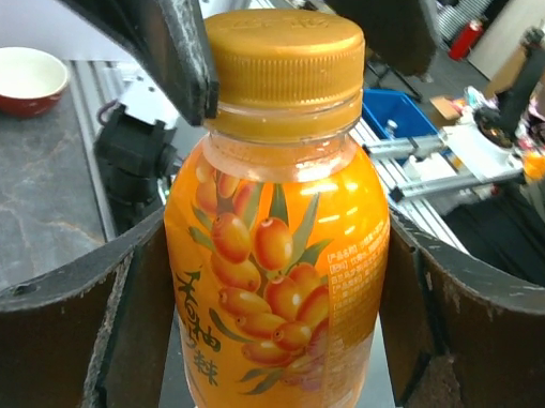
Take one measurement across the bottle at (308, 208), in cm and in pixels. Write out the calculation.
Actual size: about 5.7 cm
Opposite edges: (166, 208), (388, 208)
Size in the image = 388 - 166 = 222 px
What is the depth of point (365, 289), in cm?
9.3
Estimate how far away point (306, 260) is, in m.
0.091
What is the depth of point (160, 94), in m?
0.479
